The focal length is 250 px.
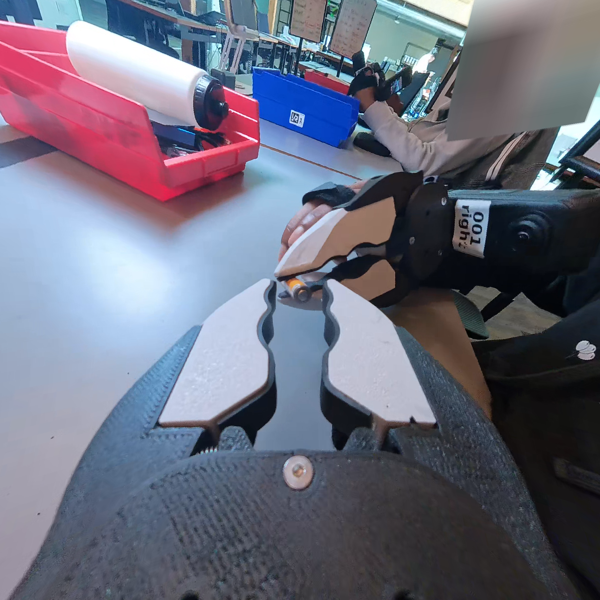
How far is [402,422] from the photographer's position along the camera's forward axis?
63mm

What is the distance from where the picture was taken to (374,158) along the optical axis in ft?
2.461

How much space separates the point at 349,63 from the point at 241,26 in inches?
109.18

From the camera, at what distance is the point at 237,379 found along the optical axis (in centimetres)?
7.3

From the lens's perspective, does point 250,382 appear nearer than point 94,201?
Yes

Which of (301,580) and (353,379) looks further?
(353,379)

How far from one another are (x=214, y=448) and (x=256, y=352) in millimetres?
29

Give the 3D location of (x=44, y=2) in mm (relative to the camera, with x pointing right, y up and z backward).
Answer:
(-3628, 4223, -3579)

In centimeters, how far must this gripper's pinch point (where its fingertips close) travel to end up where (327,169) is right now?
52.5

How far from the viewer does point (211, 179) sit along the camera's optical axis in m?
0.375

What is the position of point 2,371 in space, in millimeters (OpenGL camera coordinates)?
(-182, -44, -154)

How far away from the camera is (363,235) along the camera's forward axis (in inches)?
6.29

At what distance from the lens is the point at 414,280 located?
0.204 metres

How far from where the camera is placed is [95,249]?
23.9 cm

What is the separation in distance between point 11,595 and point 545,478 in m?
0.303

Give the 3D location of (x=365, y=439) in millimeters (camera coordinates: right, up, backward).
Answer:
(15, -32, -58)

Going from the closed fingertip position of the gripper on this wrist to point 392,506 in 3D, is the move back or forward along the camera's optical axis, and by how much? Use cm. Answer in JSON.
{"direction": "back", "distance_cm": 9.9}

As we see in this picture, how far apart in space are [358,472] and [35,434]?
7.26 inches

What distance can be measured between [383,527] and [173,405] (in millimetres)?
54

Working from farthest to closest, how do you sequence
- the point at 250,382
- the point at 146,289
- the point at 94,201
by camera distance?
the point at 94,201 > the point at 146,289 > the point at 250,382

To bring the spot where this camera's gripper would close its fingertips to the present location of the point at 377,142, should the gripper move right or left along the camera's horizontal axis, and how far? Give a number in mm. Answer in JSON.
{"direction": "right", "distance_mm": 255}

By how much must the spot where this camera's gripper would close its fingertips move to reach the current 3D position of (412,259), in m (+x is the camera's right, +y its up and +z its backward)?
(0.085, 0.021, -0.045)

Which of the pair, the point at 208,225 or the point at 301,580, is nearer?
the point at 301,580

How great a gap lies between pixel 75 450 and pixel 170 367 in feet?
0.396

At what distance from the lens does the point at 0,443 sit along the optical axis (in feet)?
0.433

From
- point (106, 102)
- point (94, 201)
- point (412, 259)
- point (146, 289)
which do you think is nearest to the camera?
point (412, 259)

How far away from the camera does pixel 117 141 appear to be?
0.917ft
